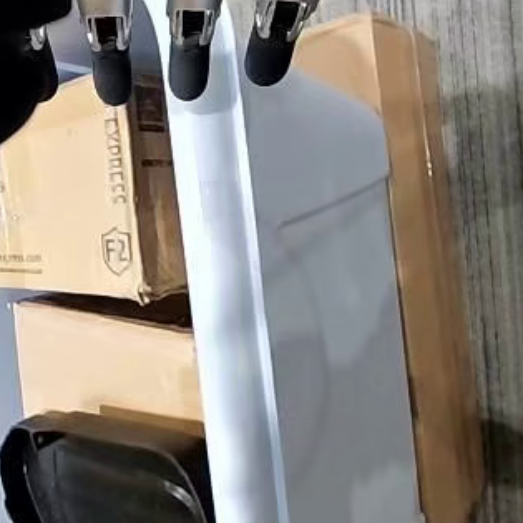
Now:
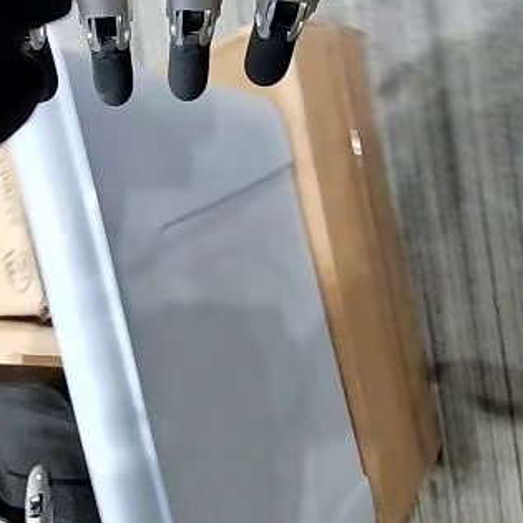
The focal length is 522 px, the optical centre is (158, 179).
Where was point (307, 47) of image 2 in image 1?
[383, 47]
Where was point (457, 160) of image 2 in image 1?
out of view
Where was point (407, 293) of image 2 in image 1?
[465, 313]
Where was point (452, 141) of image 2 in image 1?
out of view
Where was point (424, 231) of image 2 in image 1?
[487, 251]
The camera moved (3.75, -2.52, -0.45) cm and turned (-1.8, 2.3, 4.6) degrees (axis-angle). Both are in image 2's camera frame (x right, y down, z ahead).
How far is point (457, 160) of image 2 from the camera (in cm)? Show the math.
Match in image 1: out of view, so can't triangulate
Depth by eye ≈ 54.0 cm
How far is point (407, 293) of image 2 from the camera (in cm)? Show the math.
Match in image 1: (465, 313)
Lens distortion: small
With the camera's turn undone = (465, 313) rotated by (1.8, -2.3, -4.6) degrees = (444, 269)
Shift in x = 444 - 407 = 37 px
Pixels from centre = 444 - 158 = 286 px
Depth = (focal length * move right - pixels from centre * move ahead) / shift = (522 * 3.75 - 286 * (-0.45)) / 37 = (1957.5 - (-128.7)) / 37 = 2086.2 / 37 = 56.4 cm
